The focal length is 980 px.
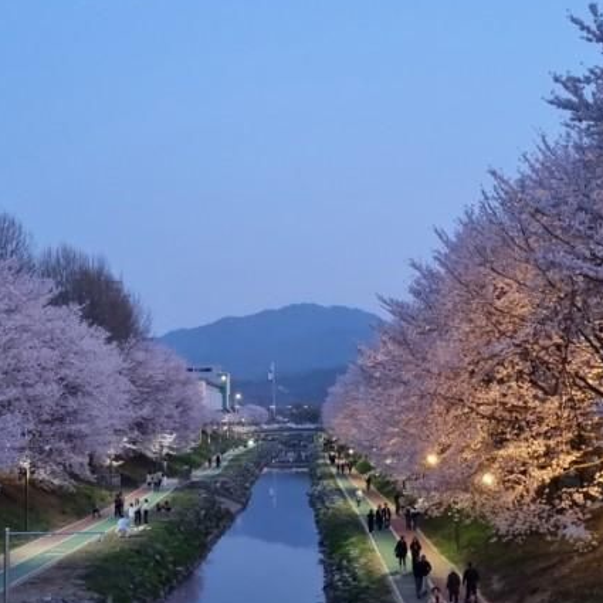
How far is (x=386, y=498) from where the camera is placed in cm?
6213

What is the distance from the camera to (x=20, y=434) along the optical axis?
34.9 meters

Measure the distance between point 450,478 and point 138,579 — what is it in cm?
1256

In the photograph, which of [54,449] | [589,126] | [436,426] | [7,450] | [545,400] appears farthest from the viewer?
[54,449]

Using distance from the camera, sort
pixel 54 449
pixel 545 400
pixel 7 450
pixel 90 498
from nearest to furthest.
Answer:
1. pixel 545 400
2. pixel 7 450
3. pixel 54 449
4. pixel 90 498

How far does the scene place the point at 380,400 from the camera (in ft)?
136

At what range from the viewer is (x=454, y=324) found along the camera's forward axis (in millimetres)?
26999

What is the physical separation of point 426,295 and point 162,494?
32113 mm

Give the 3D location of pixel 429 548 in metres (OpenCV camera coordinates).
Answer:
(5.19, 10.02, 39.33)

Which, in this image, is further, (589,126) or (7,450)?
(7,450)

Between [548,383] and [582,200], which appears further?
[548,383]

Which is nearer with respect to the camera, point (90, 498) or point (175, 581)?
point (175, 581)

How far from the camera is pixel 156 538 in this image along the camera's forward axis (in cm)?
4102

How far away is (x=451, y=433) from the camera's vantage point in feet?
87.6

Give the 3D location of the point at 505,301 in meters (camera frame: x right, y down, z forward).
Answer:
(5.04, 0.02, 24.45)

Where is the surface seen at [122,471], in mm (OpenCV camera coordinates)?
(-13203, 12576, 71376)

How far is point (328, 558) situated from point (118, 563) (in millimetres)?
12094

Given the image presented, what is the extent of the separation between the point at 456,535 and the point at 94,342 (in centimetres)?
2302

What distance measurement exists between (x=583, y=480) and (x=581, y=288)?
980cm

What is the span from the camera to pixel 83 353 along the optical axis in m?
47.2

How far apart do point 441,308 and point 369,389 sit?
2195 cm

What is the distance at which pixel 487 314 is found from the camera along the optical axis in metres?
24.6

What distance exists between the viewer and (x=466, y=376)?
83.1ft
